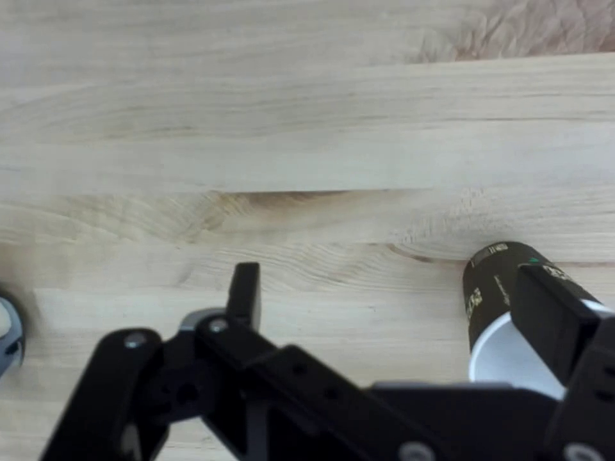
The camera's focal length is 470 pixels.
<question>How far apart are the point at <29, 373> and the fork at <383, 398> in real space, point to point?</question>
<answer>I don't see a fork.</answer>
<question>Find the cup. Give the pixel, then the depth in centimeters.</question>
<answer><490, 287>, 27.4 centimetres</answer>
